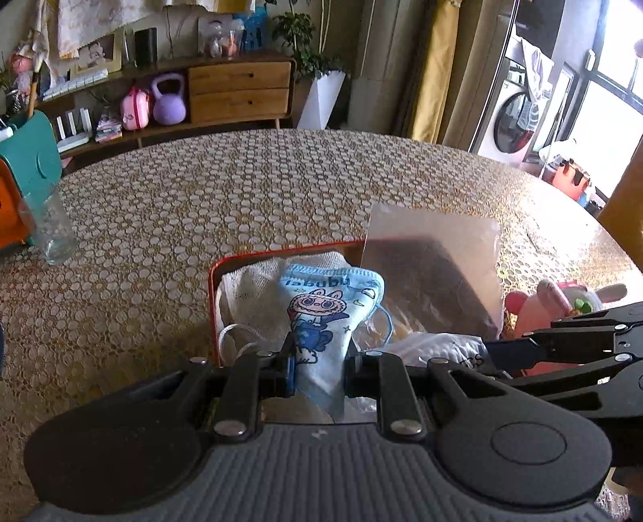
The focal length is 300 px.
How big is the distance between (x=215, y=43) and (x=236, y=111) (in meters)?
0.39

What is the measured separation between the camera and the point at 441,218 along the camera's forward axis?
0.723 feet

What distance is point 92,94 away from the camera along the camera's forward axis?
103.1 centimetres

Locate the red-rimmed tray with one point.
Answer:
(211,304)

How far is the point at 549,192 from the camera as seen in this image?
1.752 ft

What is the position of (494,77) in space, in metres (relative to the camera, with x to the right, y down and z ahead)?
(0.899, -0.977, 1.118)

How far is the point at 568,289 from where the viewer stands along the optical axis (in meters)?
0.19

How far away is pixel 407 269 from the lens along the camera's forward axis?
21.6 cm

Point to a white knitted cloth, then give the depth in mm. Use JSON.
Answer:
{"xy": [257, 297], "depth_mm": 174}

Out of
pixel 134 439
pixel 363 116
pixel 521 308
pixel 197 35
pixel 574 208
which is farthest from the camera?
pixel 363 116

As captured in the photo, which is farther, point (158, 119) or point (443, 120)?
point (443, 120)

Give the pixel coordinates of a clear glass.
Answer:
(52, 224)

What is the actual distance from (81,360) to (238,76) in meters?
1.41

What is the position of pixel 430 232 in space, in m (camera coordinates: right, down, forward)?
(0.087, -0.027, 0.222)

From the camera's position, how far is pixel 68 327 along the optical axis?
0.644 ft

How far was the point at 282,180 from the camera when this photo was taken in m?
0.38

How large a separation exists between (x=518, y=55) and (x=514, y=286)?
69.65 inches

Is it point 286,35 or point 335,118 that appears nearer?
point 286,35

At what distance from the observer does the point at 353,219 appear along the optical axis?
344mm

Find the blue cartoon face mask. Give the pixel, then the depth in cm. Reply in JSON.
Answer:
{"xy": [331, 304], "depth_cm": 13.6}

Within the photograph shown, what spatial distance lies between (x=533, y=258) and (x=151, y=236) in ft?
1.61
